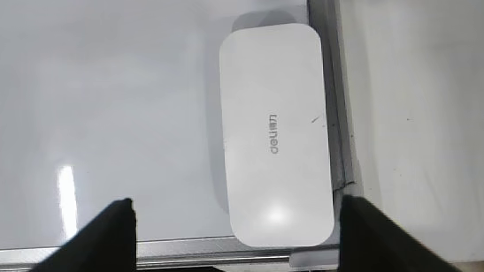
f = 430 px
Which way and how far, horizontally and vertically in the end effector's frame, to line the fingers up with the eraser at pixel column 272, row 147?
Right 25mm; down 42mm.
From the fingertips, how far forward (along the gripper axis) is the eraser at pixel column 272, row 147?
135mm.
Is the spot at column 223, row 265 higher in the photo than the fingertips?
No.
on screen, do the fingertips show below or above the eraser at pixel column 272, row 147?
Below.
